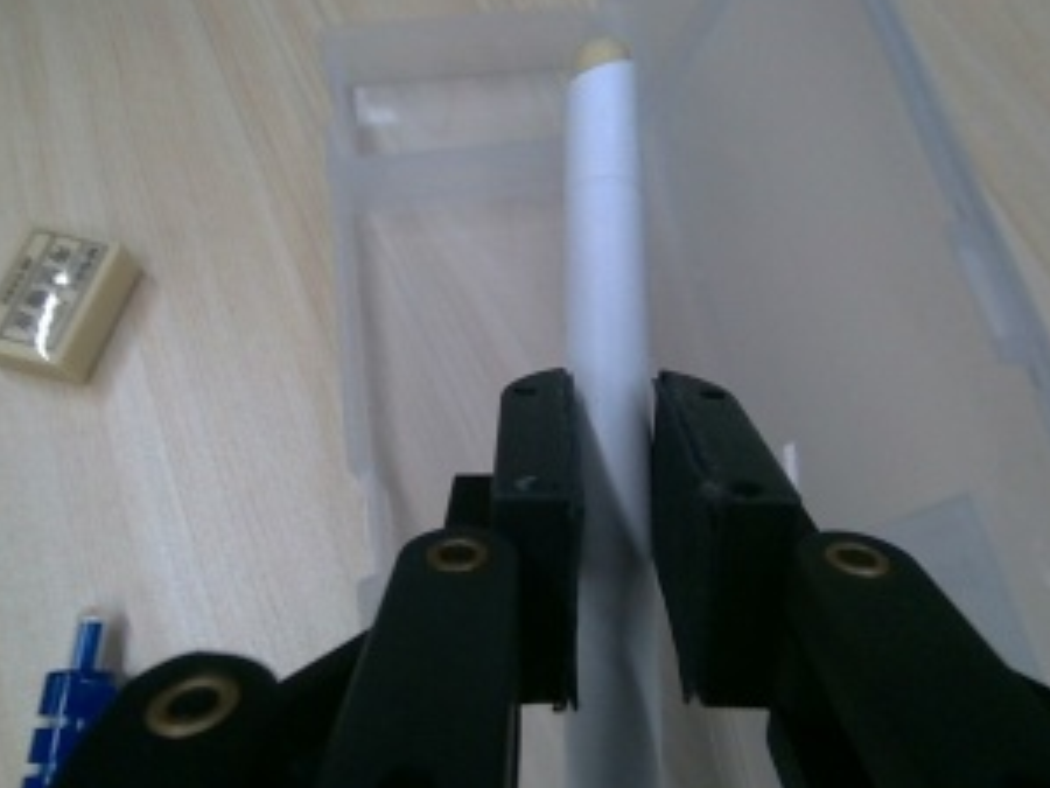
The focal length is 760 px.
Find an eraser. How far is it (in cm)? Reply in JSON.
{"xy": [47, 316], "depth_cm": 16.5}
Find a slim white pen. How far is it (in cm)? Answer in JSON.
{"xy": [614, 719], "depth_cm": 8.3}
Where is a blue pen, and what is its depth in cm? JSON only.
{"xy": [78, 688], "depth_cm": 13.9}
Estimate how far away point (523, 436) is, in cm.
7.9
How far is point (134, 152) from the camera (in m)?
0.197
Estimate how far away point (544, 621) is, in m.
0.071
